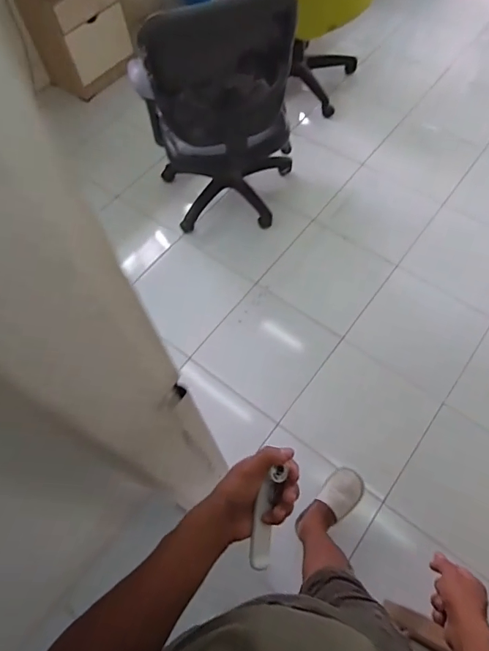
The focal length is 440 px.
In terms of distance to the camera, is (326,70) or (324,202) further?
(326,70)

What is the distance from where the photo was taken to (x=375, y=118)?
2.177 meters

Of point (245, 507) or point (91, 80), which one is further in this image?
point (91, 80)

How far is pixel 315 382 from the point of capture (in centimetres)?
154.5

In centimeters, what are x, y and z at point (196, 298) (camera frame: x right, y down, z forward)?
(-21.0, -12.0, 191.7)

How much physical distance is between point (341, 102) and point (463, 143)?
0.664 meters

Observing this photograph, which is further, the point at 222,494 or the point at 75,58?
the point at 75,58

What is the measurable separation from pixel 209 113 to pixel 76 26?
1.245 metres

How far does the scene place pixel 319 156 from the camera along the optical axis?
2.052m

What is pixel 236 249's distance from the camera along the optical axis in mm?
1878

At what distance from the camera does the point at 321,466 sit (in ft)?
4.722

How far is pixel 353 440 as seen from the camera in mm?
1463

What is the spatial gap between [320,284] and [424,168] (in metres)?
0.798

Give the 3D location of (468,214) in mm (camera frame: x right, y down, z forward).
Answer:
(978, -485, 1910)

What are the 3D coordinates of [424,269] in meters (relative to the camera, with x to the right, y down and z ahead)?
(0.727, -0.227, 1.767)

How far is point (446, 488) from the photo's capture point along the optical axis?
1384 millimetres

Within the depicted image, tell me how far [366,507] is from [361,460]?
0.147 meters

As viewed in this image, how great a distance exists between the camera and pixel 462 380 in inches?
60.00

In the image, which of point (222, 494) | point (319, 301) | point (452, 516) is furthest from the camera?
point (319, 301)

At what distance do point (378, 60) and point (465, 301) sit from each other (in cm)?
141.8

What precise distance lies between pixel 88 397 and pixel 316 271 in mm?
1498

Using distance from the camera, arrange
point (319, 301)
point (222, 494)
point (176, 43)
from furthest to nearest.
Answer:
point (319, 301) > point (176, 43) > point (222, 494)

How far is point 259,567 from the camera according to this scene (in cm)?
48.9
